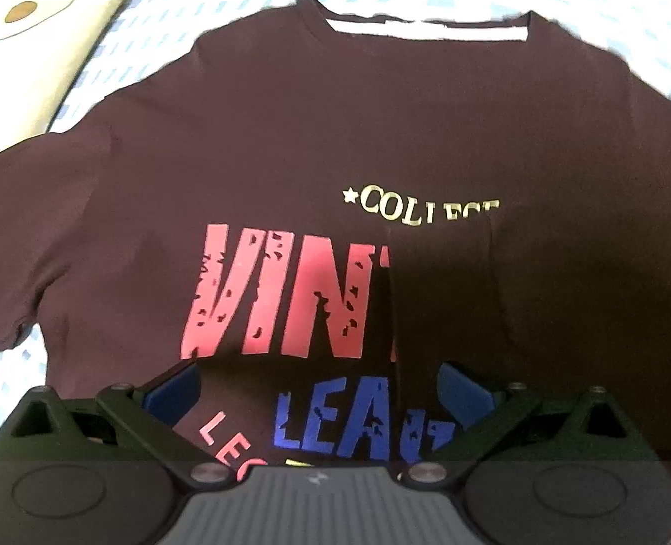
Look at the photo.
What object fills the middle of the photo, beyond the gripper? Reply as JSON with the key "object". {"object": "t-shirt"}
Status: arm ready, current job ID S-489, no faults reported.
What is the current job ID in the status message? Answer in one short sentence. The current job ID is S-489.
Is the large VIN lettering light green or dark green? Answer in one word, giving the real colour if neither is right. Red
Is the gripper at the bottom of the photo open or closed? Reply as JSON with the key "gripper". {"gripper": "open"}
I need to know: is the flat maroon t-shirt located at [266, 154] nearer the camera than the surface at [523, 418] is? no
